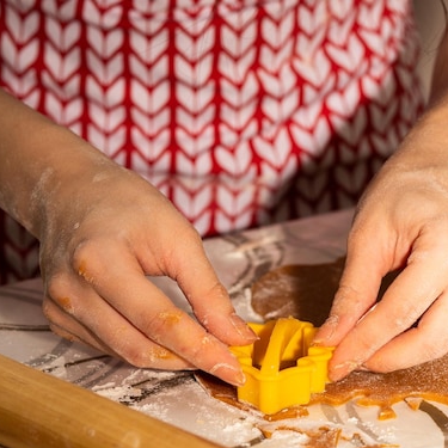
From the lens, the christmas tree shaped cookie cutter located at [282, 366] is about 88 cm away.
The breadth of the christmas tree shaped cookie cutter located at [282, 366] is about 5 cm.
